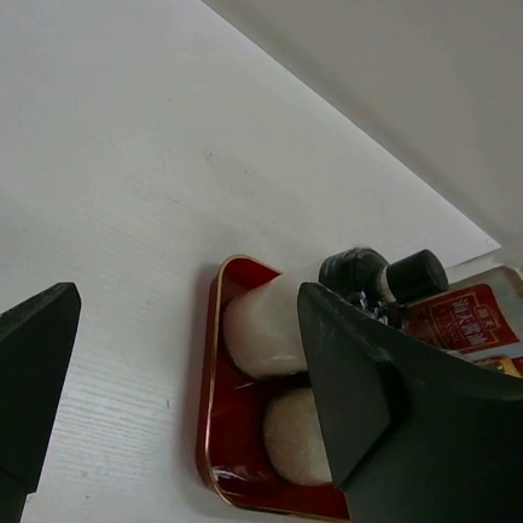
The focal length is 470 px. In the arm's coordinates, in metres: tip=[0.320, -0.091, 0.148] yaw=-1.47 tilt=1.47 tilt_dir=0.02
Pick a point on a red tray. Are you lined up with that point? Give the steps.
Red tray: pixel (232, 464)
Where the gripper would land if it went straight down: (27, 386)
Gap right in the image ≈ 0.136 m
Gap up in the image ≈ -0.027 m
Image right, in the arm's axes = (cos(yaw), sin(yaw)) = (cos(-1.47), sin(-1.47)) = (0.101, -0.995)
Image up, in the arm's axes = (-sin(yaw), cos(yaw)) = (0.995, 0.101)
Move = gap right · image right + gap up · image up = 0.136 · (0.101, -0.995) + (-0.027) · (0.995, 0.101) = (-0.013, -0.138) m
Target = tip + move = (0.320, -0.091) + (-0.013, -0.138) = (0.307, -0.229) m
Distance to move = √((-0.013)² + (-0.138)²) = 0.139 m
Lined up (within 0.02 m)? 0.139 ≥ 0.02, so no
